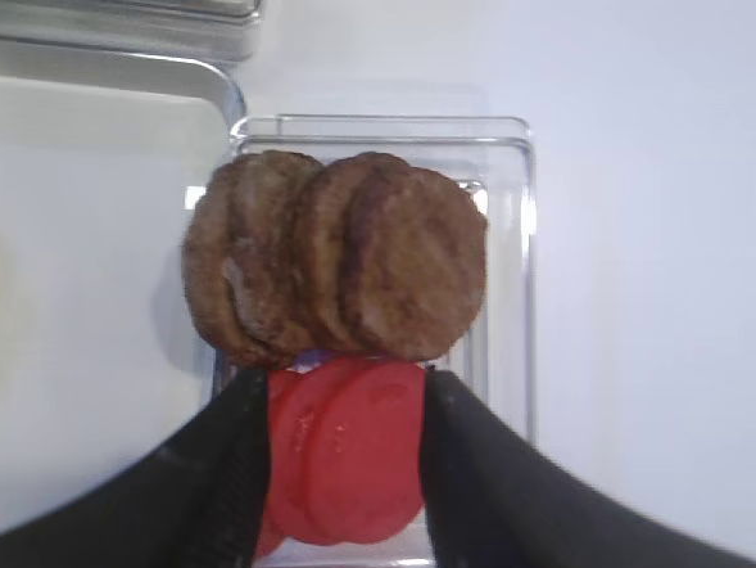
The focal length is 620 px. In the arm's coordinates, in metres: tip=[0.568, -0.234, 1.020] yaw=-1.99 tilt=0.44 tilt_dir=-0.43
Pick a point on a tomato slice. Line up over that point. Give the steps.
Tomato slice: pixel (363, 495)
Going straight down, the gripper lands at: (343, 368)
Offset right in the picture ≈ 0.010 m
Offset up in the picture ≈ -0.056 m
Picture right, in the arm's axes = (cos(yaw), sin(yaw)) = (cos(-1.99), sin(-1.99)) = (-0.407, -0.913)
Picture up, in the arm's axes = (-sin(yaw), cos(yaw)) = (0.913, -0.407)
Move = offset right * picture right + offset up * picture up = 0.010 * (-0.407, -0.913) + (-0.056) * (0.913, -0.407) = (-0.055, 0.014) m
New position = tip + move = (0.568, -0.234) + (-0.055, 0.014) = (0.513, -0.220) m
Distance to move = sqrt((-0.055)^2 + 0.014^2) = 0.057 m
Lined up to begin with (within 0.02 m)? 0.057 >= 0.02, so no
